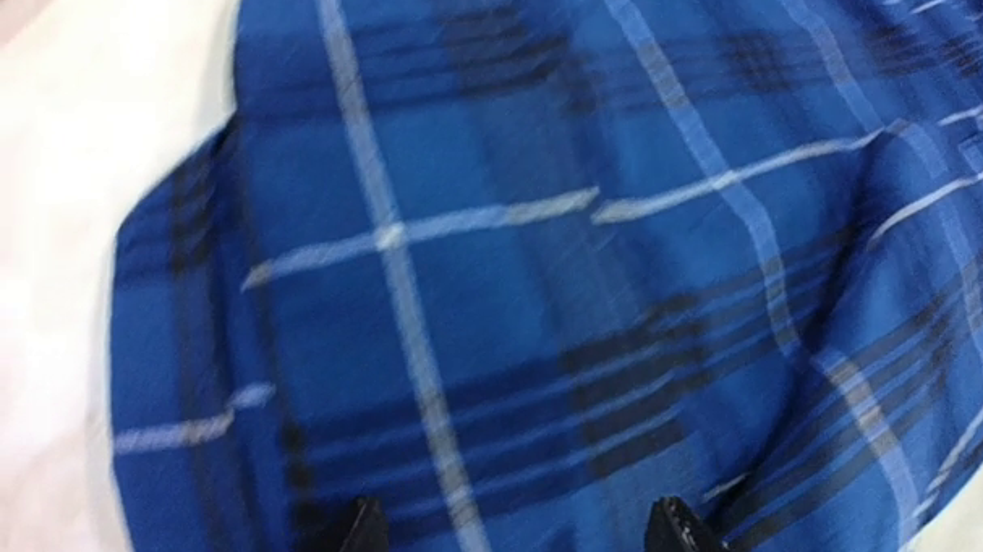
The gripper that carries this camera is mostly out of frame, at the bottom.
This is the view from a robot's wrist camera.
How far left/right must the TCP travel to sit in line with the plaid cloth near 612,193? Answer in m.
right: 0.032
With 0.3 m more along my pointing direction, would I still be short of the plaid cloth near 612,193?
no
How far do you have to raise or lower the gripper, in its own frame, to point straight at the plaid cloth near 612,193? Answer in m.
up: 0.025
